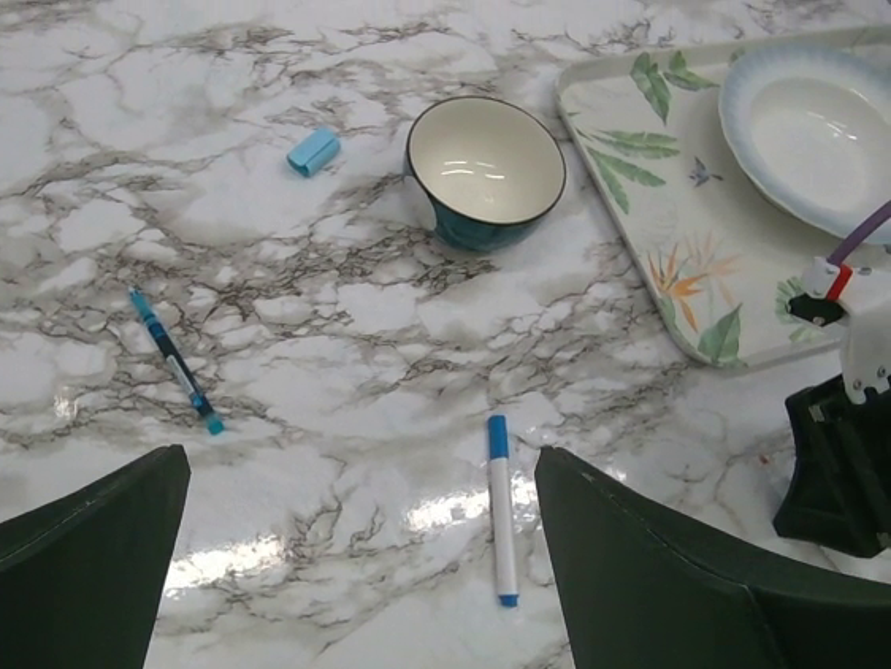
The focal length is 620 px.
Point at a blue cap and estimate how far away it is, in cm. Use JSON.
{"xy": [317, 149], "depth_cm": 46.9}
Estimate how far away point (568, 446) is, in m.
0.43
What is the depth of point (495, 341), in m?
0.45
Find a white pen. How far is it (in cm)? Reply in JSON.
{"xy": [501, 509], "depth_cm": 40.0}
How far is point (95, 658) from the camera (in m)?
0.10
